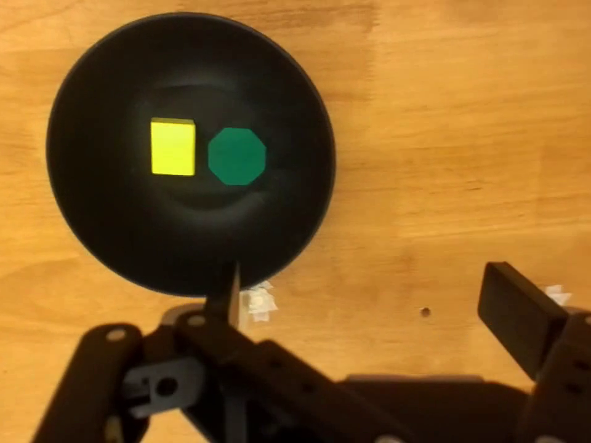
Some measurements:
Distance from the spot at x=283, y=68 to the spot at x=292, y=338 in centimetres? Round it. Approximately 23 centimeters.
In this photo, does the spot at x=440, y=23 lie less than 60 centimeters from the point the shot was taken from? Yes.
In three-dimensional space, how far apart are the spot at x=547, y=78 and the spot at x=440, y=23 in centimetres? Round it. Approximately 9 centimeters.
The spot at x=310, y=141 from the spot at x=535, y=133, distance in centimetres? Round it. Approximately 17 centimeters.
How far off is the spot at x=292, y=338 from whoever took this picture in centimetres? Round it. Approximately 39 centimeters.
Depth of the spot at x=310, y=141 from the viewer in centimetres? Round it. Approximately 30 centimeters.
Which is closer: the spot at x=535, y=133, the spot at x=283, y=68? The spot at x=283, y=68.
